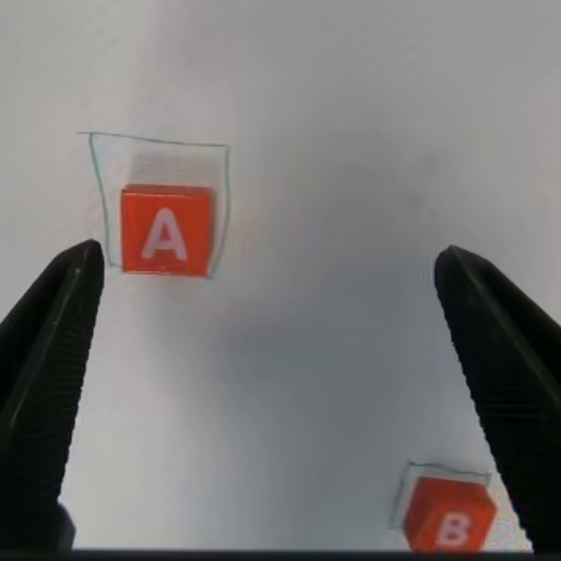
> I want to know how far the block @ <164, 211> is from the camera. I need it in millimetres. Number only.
168
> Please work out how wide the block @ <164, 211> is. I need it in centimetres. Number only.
3.0
